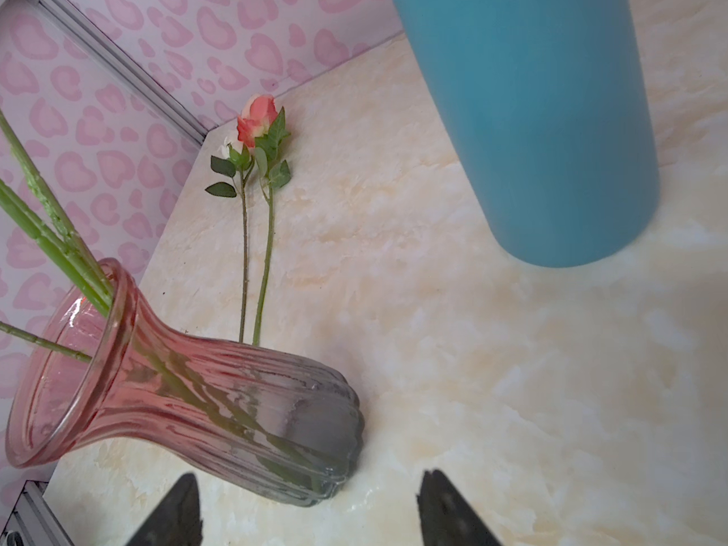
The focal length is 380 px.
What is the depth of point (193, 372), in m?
0.219
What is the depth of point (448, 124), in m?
0.202
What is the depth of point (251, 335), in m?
0.446
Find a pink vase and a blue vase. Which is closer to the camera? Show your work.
Pink vase: pixel (256, 412), depth ≈ 24.3 cm
Blue vase: pixel (512, 7), depth ≈ 13.8 cm
Depths: 13.8 < 24.3
Closer: blue vase
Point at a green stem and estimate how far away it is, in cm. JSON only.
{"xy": [267, 193], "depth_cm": 56.1}
